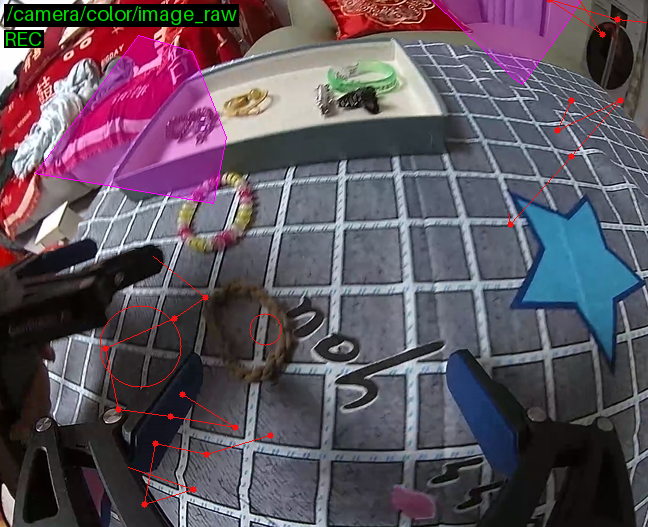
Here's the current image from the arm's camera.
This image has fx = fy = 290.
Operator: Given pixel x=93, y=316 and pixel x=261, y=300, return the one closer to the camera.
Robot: pixel x=93, y=316
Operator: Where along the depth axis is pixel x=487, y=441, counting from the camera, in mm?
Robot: 67 mm
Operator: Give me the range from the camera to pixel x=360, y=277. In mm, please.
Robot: 156 mm
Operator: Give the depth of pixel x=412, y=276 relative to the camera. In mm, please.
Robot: 151 mm
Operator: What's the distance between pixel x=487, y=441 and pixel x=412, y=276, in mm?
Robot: 97 mm
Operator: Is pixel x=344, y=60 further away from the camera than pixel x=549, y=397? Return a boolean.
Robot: true
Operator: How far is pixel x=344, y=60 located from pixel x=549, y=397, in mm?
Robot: 389 mm
